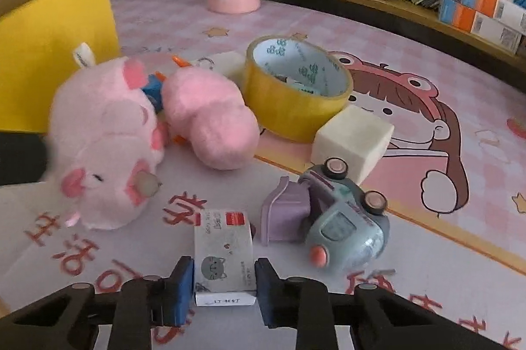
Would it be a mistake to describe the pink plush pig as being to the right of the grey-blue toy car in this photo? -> yes
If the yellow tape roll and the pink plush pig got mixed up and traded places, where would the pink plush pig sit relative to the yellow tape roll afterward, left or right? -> right
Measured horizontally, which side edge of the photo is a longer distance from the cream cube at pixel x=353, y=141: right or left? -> left
